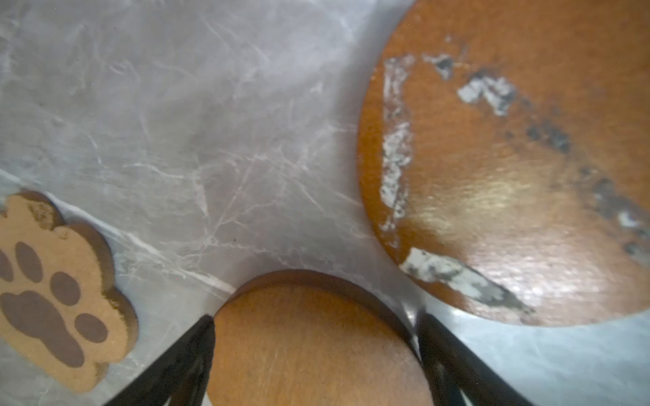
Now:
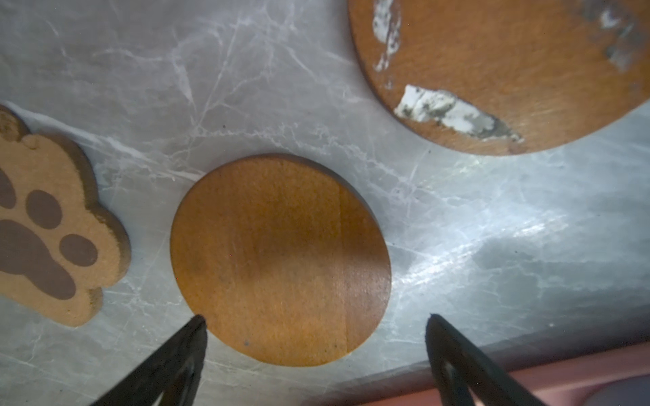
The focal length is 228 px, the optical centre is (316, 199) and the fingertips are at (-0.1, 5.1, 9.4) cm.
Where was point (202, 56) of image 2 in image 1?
[220, 179]
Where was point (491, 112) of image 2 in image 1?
[500, 284]
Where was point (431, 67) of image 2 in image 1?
[438, 235]
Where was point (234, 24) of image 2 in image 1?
[251, 158]
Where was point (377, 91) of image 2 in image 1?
[383, 247]
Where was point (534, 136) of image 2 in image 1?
[548, 313]
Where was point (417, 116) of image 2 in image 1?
[422, 275]
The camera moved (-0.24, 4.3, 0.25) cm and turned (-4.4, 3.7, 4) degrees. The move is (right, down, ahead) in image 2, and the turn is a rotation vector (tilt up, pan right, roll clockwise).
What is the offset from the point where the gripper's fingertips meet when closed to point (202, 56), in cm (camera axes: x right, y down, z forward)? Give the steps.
Match in image 1: (220, 179)
Lens distortion: small
Corrected for the turn = (220, 179) rotated by (4.4, -3.7, -4) degrees = (199, 168)
Disparity in y = 168 − 56 = 112 px
Pixels from centre = 168 − 199 = -31 px
Depth = (focal length × move down − pixels from centre × move ahead) / disparity = (228 × 4.3 − (-31) × 0.25) / 112 = (980.4 − (-7.75)) / 112 = 988.15 / 112 = 8.8 cm
Right of the camera ≈ -4.4 cm
Down from the camera ≈ -5.2 cm
Offset = (right, down, depth) − fingertips = (-4.4, -5.2, 8.8) − (-0.1, 5.1, 9.4) = (-4.3, -10.3, -0.6) cm
Between the fingers? no
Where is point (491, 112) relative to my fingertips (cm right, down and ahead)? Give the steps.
Match in image 1: (500, 284)
Lens distortion: small
Corrected for the turn = (500, 284) rotated by (4.4, -3.7, -4) degrees = (478, 250)
Disparity in y = 250 − 112 = 138 px
Pixels from centre = 250 − 199 = 51 px
Depth = (focal length × move down − pixels from centre × move ahead) / disparity = (228 × 4.3 − 51 × 0.25) / 138 = (980.4 − 12.75) / 138 = 967.65 / 138 = 7.0 cm
Right of the camera ≈ 5.4 cm
Down from the camera ≈ -2.5 cm
Offset = (right, down, depth) − fingertips = (5.4, -2.5, 7.0) − (-0.1, 5.1, 9.4) = (5.5, -7.6, -2.4) cm
Between the fingers? no
